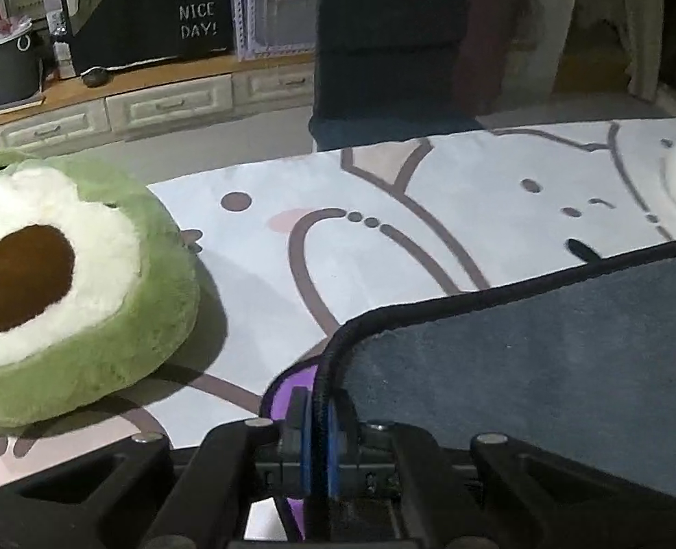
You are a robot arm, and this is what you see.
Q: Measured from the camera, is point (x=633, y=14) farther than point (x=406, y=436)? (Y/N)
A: Y.
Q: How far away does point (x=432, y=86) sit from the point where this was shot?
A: 119.3 centimetres.
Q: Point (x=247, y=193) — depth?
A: 41.2 centimetres.
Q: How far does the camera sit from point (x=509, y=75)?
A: 226.8 centimetres.
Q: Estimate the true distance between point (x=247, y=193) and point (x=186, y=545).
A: 37.1 centimetres.
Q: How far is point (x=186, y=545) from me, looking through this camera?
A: 6.0 centimetres.
